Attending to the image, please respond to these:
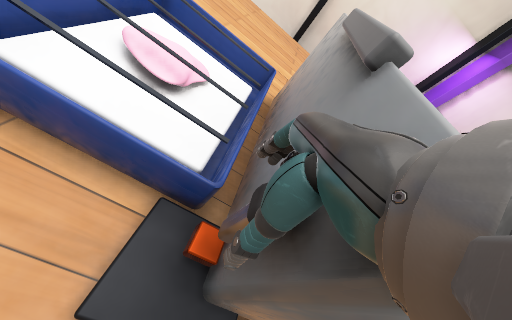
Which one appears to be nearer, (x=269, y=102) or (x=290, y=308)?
(x=290, y=308)

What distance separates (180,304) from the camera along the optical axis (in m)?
0.274

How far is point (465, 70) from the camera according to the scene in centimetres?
165.2

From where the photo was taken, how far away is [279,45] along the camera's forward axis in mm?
1327

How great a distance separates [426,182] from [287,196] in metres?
0.057

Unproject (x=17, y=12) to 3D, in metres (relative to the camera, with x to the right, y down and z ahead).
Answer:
(-0.436, -0.270, 0.331)

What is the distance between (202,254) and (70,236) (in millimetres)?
191

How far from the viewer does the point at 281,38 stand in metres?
1.456

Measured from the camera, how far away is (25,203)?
257mm

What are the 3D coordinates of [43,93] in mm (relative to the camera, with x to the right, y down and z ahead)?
(-282, -88, 240)

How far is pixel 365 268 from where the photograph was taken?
4.23 inches

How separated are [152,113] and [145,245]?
260 mm

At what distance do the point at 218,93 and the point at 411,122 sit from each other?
1.653ft

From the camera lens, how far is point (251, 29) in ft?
3.845

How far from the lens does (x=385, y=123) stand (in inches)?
6.22

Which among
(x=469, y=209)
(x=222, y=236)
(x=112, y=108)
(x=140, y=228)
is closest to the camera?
(x=469, y=209)

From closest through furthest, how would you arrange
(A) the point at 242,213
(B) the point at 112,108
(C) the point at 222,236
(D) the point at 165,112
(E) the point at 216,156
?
(A) the point at 242,213
(C) the point at 222,236
(B) the point at 112,108
(D) the point at 165,112
(E) the point at 216,156

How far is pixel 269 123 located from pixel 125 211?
434 millimetres

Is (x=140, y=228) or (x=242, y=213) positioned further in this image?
(x=140, y=228)

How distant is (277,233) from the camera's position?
0.107 m

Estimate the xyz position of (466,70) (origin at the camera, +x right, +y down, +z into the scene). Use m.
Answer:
(1.913, -0.814, 1.644)

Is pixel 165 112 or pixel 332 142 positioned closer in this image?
pixel 332 142

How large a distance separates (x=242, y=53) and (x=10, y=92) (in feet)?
2.025
